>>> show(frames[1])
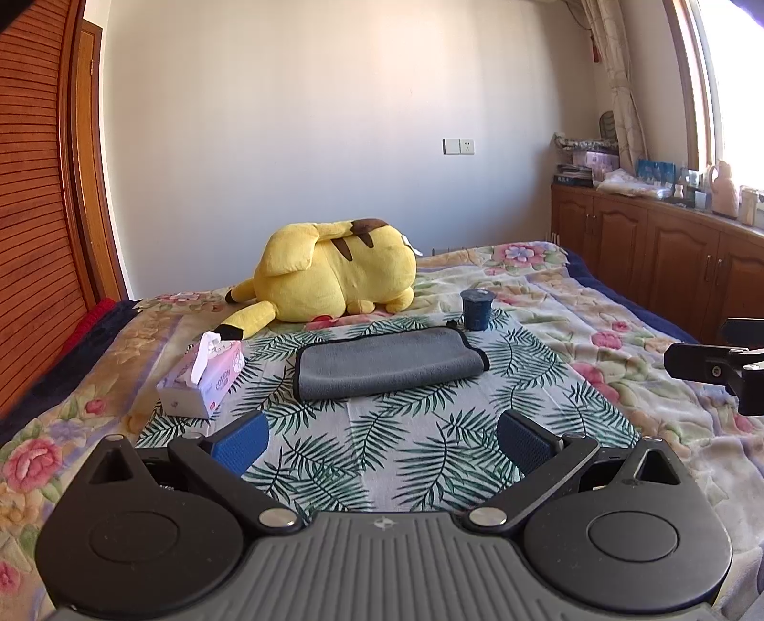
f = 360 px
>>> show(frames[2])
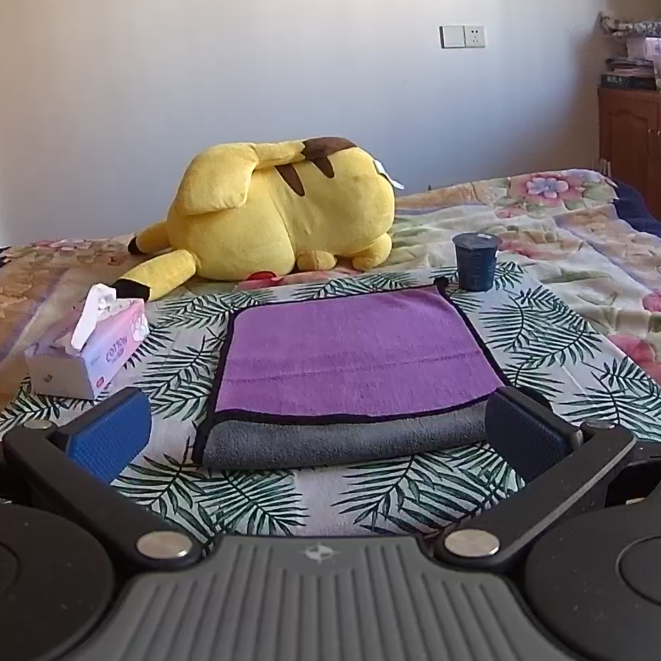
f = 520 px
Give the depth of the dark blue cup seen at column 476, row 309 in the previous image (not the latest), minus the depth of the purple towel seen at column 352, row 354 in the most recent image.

0.099 m.

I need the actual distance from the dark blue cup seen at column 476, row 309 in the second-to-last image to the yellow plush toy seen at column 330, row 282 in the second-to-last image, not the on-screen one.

0.334 m.

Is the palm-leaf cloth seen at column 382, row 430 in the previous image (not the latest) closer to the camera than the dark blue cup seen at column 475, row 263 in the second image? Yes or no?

Yes.

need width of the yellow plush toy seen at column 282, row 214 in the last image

0.220 m.

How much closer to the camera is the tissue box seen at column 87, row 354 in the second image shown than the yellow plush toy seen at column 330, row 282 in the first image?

0.292 m.

